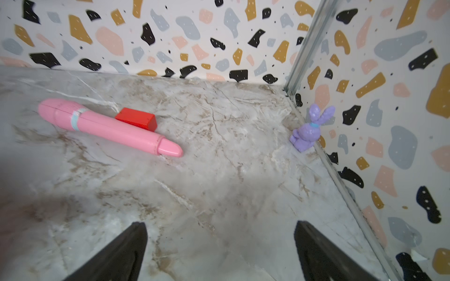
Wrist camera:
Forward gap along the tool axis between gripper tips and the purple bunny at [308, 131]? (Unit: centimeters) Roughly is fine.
19 centimeters

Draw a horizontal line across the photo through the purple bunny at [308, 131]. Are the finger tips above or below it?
Below

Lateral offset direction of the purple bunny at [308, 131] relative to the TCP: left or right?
Right

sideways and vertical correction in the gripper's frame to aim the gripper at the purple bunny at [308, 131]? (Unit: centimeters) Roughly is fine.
15 centimeters to the right, 2 centimeters down

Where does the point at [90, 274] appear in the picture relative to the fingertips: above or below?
Below

